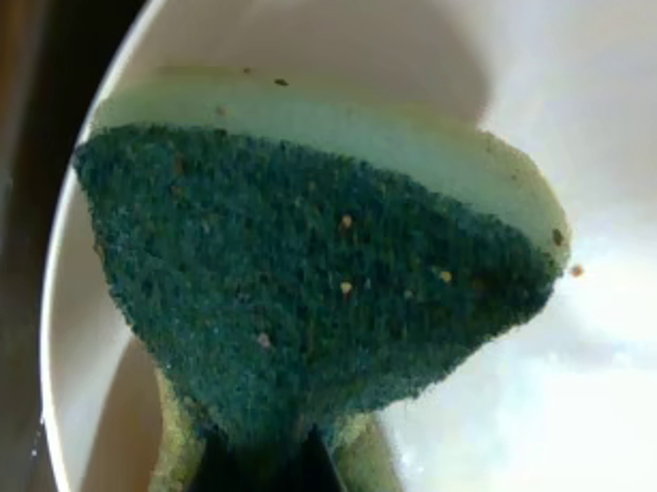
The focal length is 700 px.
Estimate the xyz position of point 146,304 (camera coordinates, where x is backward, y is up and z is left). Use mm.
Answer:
(-81, -7, 21)

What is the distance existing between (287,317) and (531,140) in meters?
0.050

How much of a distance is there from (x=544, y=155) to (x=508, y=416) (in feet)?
0.142

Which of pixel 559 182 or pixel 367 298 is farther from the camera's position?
pixel 559 182

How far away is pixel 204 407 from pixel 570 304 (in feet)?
0.200

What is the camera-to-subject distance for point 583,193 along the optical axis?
0.352 ft

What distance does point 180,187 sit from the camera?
0.076 meters

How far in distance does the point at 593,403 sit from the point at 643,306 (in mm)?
18

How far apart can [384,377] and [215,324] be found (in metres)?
0.021

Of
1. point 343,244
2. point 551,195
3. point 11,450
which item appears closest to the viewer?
point 343,244

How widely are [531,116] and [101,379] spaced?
7.9 cm

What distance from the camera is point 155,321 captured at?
0.081 meters

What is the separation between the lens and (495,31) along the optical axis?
0.101 metres

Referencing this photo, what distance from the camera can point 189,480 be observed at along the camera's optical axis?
0.077 meters

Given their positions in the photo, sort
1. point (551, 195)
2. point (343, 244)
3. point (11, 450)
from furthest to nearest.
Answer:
point (11, 450) > point (551, 195) > point (343, 244)

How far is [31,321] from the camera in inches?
5.18

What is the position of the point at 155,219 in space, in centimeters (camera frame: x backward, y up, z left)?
(-7.7, 0.3, 2.0)

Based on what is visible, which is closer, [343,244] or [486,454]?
[343,244]

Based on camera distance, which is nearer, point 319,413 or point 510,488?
point 319,413

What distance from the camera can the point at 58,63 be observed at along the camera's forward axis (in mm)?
119

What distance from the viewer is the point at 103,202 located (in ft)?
0.256

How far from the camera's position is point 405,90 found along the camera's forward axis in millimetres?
102

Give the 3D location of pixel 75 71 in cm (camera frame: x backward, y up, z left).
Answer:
(-11.9, 3.1, 4.5)
